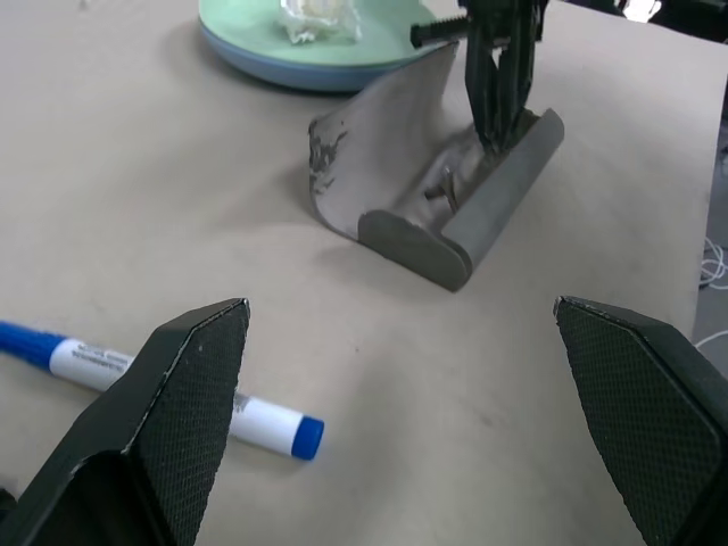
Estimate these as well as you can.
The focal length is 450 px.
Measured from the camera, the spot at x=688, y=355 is 6.9 centimeters away.
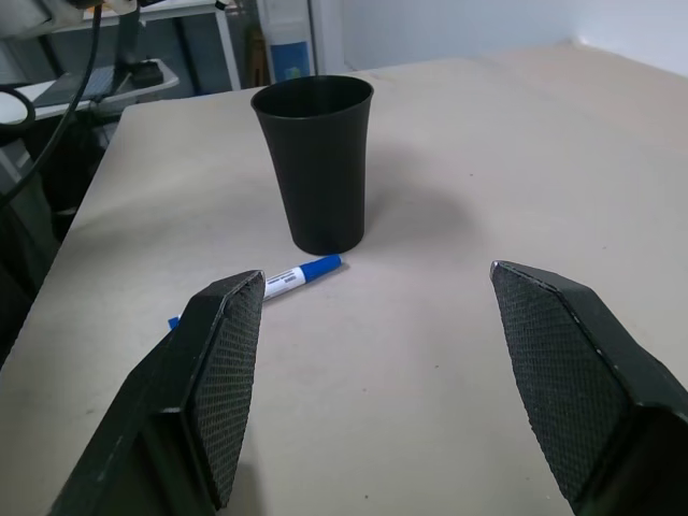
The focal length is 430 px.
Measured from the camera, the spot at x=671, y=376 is 6.1 centimeters away.
